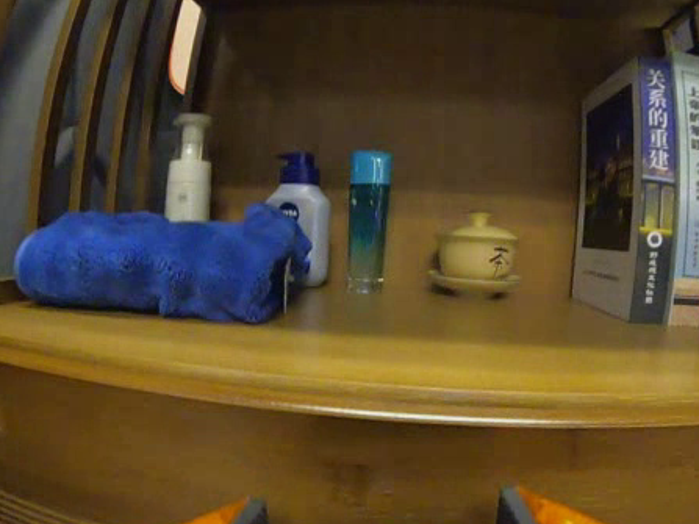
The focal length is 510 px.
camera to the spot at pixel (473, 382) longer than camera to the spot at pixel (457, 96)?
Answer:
nope
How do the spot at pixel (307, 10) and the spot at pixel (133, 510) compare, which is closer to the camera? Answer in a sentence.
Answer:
The spot at pixel (133, 510) is the nearer one.
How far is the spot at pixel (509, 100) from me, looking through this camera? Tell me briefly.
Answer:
Close to 523 mm.
